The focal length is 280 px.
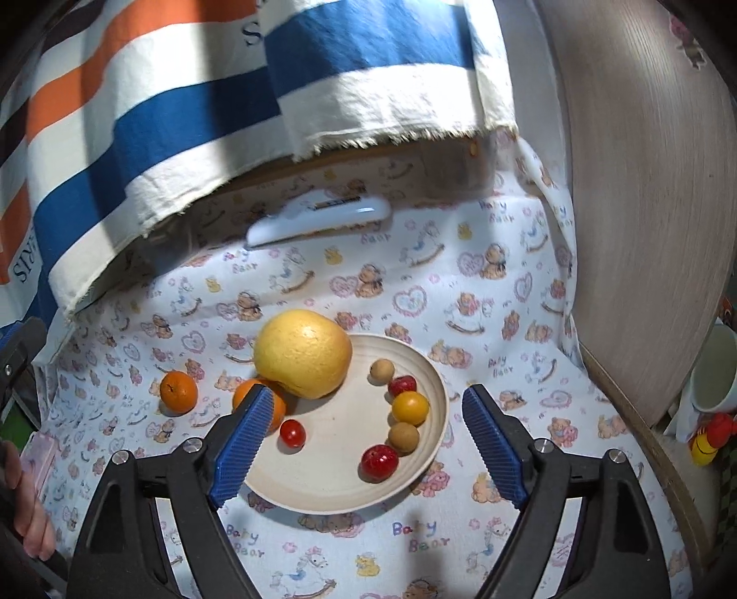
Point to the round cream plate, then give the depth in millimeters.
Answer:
(429, 442), 195 millimeters

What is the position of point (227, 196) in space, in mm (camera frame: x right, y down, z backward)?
(-199, -162, -341)

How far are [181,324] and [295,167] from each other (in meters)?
0.26

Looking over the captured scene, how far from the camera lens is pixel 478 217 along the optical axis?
257 mm

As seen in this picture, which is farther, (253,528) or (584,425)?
(584,425)

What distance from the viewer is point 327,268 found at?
269 mm

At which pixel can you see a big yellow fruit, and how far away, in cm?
(304,353), 21.9 cm

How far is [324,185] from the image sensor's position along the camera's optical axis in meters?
0.34

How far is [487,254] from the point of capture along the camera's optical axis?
267mm

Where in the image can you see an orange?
(242,393)

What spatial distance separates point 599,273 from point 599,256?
0.02 m

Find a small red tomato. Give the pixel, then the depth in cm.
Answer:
(292,433), 21.2 cm

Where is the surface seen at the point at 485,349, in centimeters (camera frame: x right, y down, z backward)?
(12.4, 4.0, -28.0)

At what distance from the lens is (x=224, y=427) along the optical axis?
77mm

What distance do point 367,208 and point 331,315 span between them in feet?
0.40

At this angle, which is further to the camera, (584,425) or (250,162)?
(250,162)

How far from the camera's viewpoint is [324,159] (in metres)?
0.35

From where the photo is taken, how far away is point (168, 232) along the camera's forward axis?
0.26 meters

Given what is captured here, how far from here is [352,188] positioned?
1.092ft

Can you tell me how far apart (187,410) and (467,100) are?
1.339 ft
